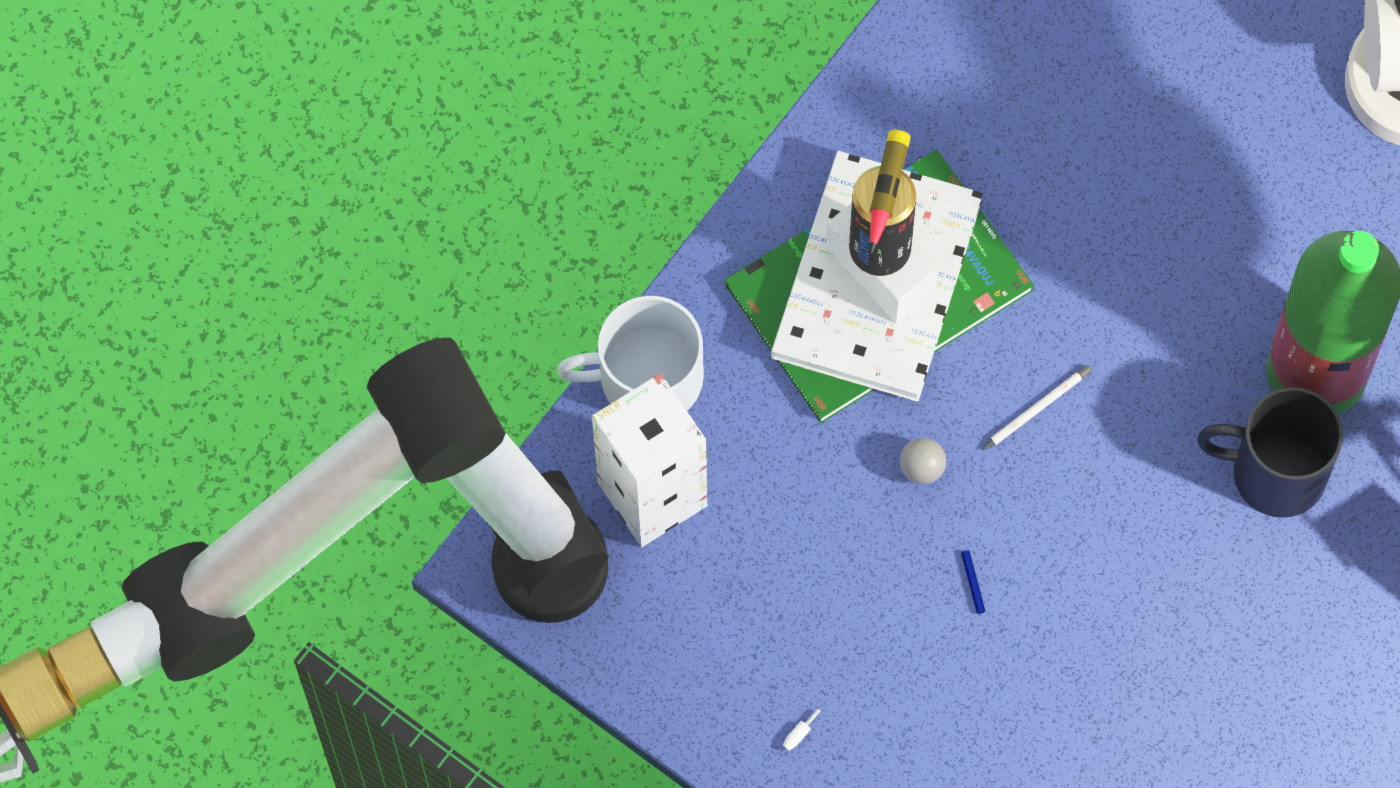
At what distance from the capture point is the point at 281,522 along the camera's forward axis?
3.754 m

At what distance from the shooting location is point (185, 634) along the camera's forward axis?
12.470ft

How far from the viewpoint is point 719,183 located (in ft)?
17.261

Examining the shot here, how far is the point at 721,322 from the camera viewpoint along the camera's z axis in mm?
4305

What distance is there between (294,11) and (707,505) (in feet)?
4.151

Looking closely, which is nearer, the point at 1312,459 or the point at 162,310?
the point at 1312,459

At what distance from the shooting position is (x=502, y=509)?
391.4cm

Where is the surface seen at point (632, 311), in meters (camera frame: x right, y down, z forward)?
(-0.058, -0.071, 4.247)

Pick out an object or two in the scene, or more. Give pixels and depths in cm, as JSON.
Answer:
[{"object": "box", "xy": [650, 459], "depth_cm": 406.5}, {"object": "plug", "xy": [799, 732], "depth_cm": 418.0}]

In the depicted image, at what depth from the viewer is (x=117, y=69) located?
5.307 metres

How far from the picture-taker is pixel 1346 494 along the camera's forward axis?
4.252m

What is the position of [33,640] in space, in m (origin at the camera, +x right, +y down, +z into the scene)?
(-0.686, 0.254, 5.112)

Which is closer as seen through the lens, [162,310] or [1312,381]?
[1312,381]

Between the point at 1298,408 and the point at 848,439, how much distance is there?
0.386 meters

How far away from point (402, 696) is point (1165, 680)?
3.714ft

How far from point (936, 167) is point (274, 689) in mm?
1115

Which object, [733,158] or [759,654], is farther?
[733,158]

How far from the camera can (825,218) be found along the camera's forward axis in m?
4.297
